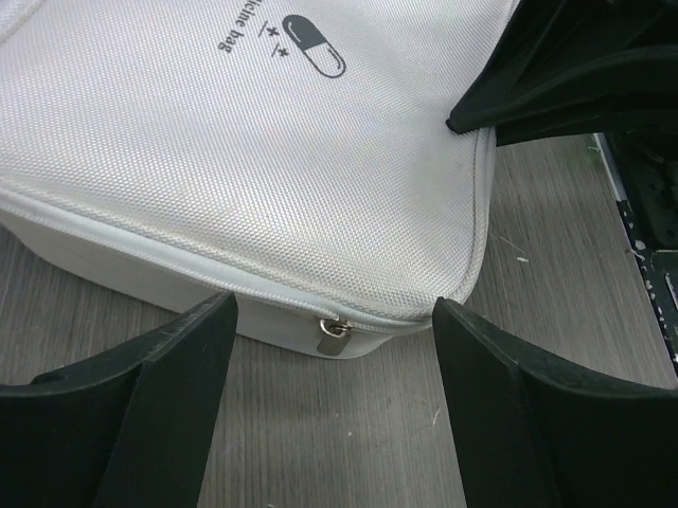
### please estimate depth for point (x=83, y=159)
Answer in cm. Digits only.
14.7

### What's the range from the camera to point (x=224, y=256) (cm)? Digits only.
14.6

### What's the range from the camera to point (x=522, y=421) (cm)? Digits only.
7.8

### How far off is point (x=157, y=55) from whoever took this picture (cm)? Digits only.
17.2

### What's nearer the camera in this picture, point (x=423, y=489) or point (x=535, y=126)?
point (x=535, y=126)

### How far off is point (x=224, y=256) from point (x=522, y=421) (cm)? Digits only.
10.6

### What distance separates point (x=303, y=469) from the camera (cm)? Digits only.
20.8

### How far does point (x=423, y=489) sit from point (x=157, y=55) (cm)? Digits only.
24.3

